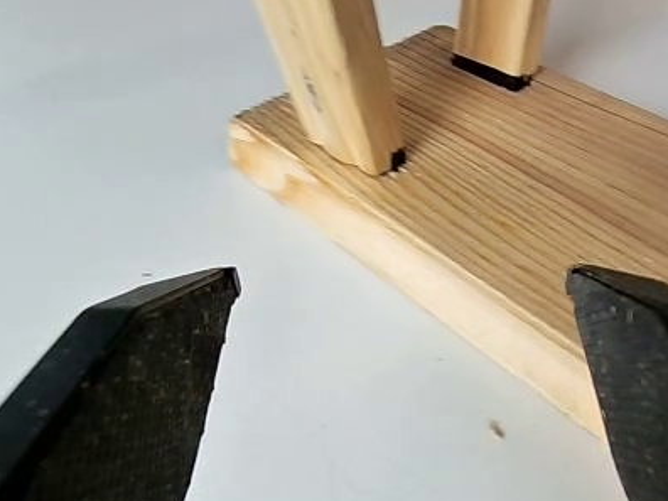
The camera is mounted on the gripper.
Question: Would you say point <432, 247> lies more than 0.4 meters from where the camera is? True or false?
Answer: false

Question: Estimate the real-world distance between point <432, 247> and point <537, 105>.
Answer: ~0.108 meters

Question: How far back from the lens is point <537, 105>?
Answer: ~0.228 meters

